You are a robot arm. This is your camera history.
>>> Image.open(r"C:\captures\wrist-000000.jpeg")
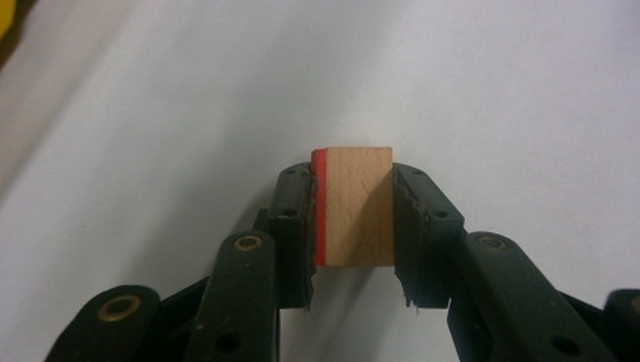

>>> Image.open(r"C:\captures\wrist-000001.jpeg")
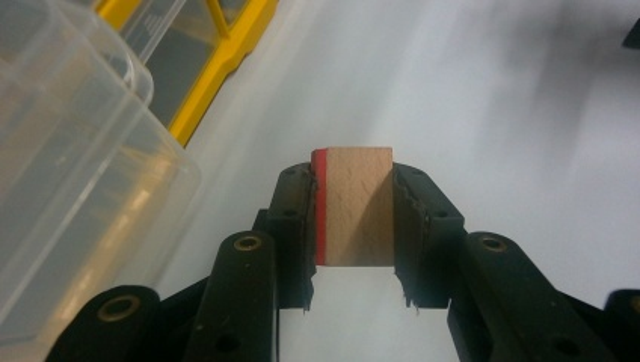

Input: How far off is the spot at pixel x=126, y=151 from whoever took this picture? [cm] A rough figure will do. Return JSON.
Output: {"answer_cm": 20}
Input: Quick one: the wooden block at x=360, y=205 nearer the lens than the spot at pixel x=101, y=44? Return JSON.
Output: {"answer": true}
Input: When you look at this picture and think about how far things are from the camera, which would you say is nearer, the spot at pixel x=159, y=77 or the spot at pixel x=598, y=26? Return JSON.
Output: {"answer": "spot at pixel x=159, y=77"}
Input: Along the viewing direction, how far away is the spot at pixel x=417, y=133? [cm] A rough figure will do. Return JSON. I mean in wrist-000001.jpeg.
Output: {"answer_cm": 26}
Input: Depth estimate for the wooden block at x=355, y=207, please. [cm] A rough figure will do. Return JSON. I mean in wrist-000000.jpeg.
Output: {"answer_cm": 9}
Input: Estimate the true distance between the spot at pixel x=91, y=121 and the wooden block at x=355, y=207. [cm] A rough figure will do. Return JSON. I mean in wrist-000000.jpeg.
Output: {"answer_cm": 10}
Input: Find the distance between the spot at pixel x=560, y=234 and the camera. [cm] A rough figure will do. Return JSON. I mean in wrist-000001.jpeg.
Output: {"answer_cm": 24}
